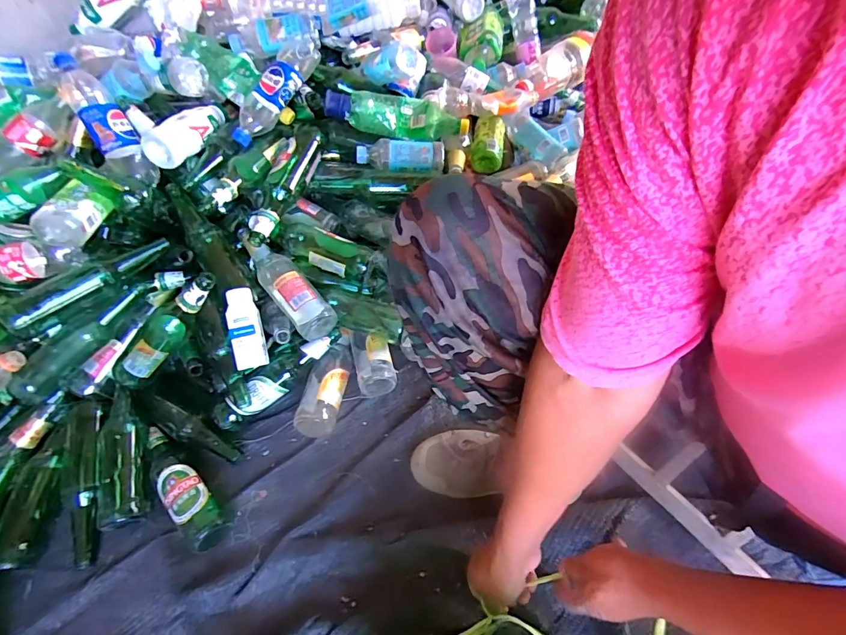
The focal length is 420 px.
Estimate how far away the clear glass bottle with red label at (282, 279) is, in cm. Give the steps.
Opposite edges: (243, 231), (327, 336)
True size ≈ 24.5 cm
Size in pixels = √((327 - 243)² + (336 - 231)²) = 134 px
Distance from the camera = focal length · true size / size in pixels = 420 · 24.5 / 134 = 76.8 cm
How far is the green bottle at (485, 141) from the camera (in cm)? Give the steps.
Opposite edges: (490, 115), (486, 174)
True size ≈ 12.3 cm
Size in pixels = √((490 - 486)² + (174 - 115)²) = 59 px
Distance from the camera = focal length · true size / size in pixels = 420 · 12.3 / 59 = 87.6 cm
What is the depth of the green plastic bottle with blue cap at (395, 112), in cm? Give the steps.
Opposite edges: (323, 106), (467, 127)
True size ≈ 28.4 cm
Size in pixels = √((467 - 323)² + (127 - 106)²) = 146 px
Distance from the camera = focal length · true size / size in pixels = 420 · 28.4 / 146 = 81.7 cm
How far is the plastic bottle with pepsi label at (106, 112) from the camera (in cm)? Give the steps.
Opposite edges: (63, 52), (139, 183)
True size ≈ 26.4 cm
Size in pixels = √((139 - 63)² + (183 - 52)²) = 151 px
Distance from the camera = focal length · true size / size in pixels = 420 · 26.4 / 151 = 73.4 cm
